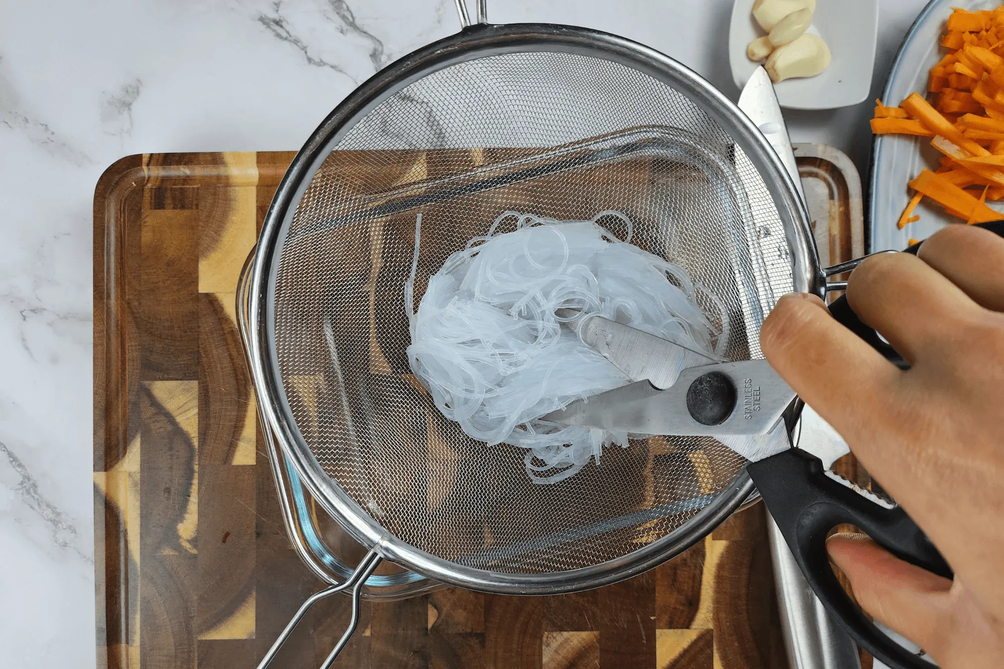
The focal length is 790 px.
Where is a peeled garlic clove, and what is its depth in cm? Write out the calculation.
Position in the image: (798, 58)
Opposite edges: (767, 70), (828, 47)
Size in pixels = sqrt((828 - 767)^2 + (70 - 47)^2) = 65 px
True size: about 2.9 cm
Distance = focal length * true size / size in pixels = 790 * 2.9 / 65 = 35.2 cm
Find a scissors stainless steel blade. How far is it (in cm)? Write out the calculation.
Position in the image: (673, 387)
Opposite edges: (543, 417), (786, 407)
Size in pixels = sqrt((786 - 543)^2 + (417 - 407)^2) = 243 px
True size: about 7.6 cm
Distance = focal length * true size / size in pixels = 790 * 7.6 / 243 = 24.7 cm
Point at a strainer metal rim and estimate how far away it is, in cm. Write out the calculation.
Position in the image: (312, 161)
Opposite edges: (380, 554), (609, 36)
Size in pixels = sqrt((609 - 380)^2 + (554 - 36)^2) = 566 px
True size: about 20.3 cm
Distance = focal length * true size / size in pixels = 790 * 20.3 / 566 = 28.3 cm
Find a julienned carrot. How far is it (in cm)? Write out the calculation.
Position in the image: (939, 124)
Opposite edges: (904, 100), (988, 155)
Size in pixels = sqrt((988 - 904)^2 + (155 - 100)^2) = 100 px
True size: about 4.3 cm
Distance = focal length * true size / size in pixels = 790 * 4.3 / 100 = 34.0 cm
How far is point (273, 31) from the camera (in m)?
0.39
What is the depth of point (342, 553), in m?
0.34
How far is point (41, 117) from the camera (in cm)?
38.7
